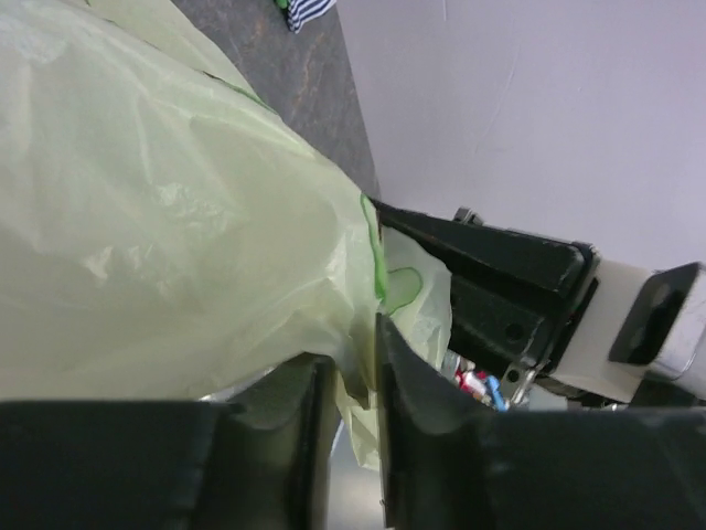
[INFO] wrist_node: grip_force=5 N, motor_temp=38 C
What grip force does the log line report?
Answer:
5 N
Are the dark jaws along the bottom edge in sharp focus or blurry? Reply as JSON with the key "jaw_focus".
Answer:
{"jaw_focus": "blurry"}
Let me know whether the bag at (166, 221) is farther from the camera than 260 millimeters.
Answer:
No
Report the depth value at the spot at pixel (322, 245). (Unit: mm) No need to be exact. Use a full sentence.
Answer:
Measured from the camera, the spot at pixel (322, 245) is 128 millimeters away.
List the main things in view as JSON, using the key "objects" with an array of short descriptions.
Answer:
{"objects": ["pale green plastic bag", "dark gripper jaws", "black and white robot arm part", "striped cloth-like item", "grey surface", "pale wall-like surface"]}
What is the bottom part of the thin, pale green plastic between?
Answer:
the dark gripper jaws
